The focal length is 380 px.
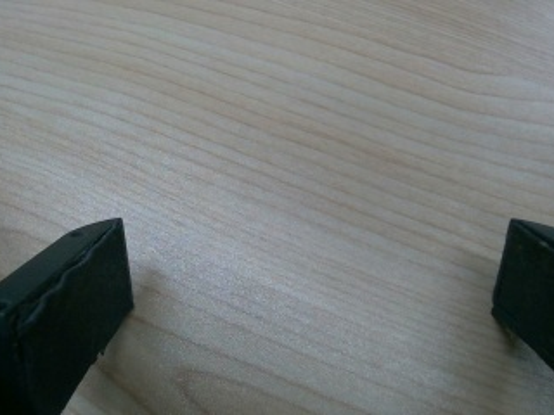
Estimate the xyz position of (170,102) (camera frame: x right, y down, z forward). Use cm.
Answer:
(-3.5, -3.5, 12.5)

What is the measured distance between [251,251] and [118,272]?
3.5 cm

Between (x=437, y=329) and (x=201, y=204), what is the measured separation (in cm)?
7.0

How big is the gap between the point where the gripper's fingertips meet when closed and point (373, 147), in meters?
0.03

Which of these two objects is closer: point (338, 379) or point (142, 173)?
point (338, 379)

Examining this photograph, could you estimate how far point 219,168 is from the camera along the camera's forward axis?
0.11m

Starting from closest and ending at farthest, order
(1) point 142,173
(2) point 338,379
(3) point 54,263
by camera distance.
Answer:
(3) point 54,263 → (2) point 338,379 → (1) point 142,173

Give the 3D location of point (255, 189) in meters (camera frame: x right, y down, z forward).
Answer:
(-0.006, -0.005, 0.110)

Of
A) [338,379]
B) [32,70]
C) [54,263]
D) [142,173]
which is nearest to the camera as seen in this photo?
[54,263]

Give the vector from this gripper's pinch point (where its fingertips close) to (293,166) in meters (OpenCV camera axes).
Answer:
(-0.004, -0.019, 0.001)

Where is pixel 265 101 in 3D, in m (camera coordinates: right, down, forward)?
(-0.004, -0.035, 0.125)

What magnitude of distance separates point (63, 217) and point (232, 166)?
0.05 meters

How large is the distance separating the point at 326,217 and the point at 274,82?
0.05 metres

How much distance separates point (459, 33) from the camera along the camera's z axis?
0.14 m

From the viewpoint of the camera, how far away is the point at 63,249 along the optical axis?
2.65 inches

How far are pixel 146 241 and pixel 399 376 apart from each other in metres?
0.07

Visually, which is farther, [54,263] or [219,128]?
[219,128]

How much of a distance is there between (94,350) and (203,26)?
119 millimetres

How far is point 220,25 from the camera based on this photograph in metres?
0.14

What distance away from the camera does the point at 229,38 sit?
5.46 inches

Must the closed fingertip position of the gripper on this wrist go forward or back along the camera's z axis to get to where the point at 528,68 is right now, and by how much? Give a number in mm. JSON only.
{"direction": "forward", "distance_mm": 19}

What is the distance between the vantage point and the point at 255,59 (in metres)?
0.13

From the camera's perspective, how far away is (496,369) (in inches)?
3.44

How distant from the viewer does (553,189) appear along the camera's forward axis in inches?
4.29

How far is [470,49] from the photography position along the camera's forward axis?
135 millimetres

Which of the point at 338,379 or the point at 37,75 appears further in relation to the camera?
the point at 37,75

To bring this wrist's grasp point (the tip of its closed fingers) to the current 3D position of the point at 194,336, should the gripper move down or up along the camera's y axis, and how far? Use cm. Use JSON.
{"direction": "down", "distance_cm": 2.5}
